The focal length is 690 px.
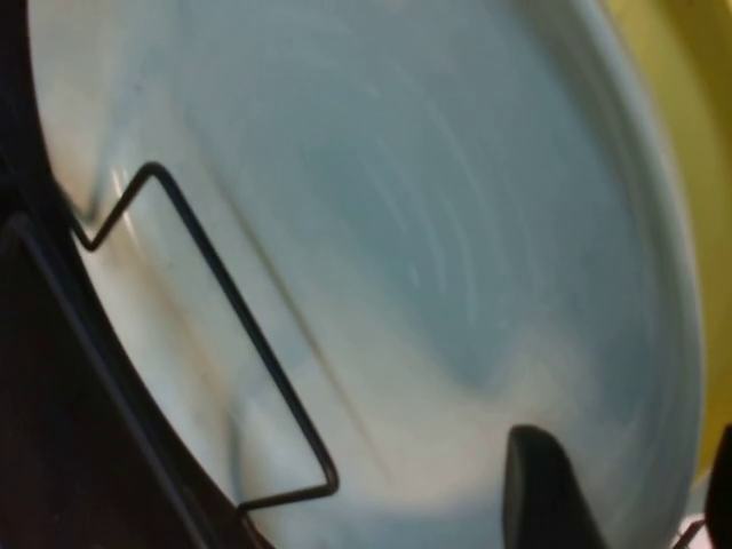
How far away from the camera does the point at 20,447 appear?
0.235 m

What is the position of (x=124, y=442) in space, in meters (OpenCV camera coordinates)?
(-0.084, 0.058, 0.251)

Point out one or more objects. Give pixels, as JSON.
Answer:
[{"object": "wire divider", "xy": [230, 297]}, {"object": "plate", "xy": [400, 229]}]

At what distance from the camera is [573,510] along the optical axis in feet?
0.282

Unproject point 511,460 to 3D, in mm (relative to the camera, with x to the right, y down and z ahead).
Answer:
(23, 26, 103)

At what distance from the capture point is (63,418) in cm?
24.4

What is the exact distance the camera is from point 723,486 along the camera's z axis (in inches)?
4.50

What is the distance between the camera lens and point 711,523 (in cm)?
11.7

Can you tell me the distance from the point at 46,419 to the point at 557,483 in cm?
20.2

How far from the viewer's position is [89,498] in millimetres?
242

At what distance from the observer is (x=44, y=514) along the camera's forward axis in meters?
0.234

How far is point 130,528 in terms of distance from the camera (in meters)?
0.246

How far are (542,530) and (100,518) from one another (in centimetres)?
20.2
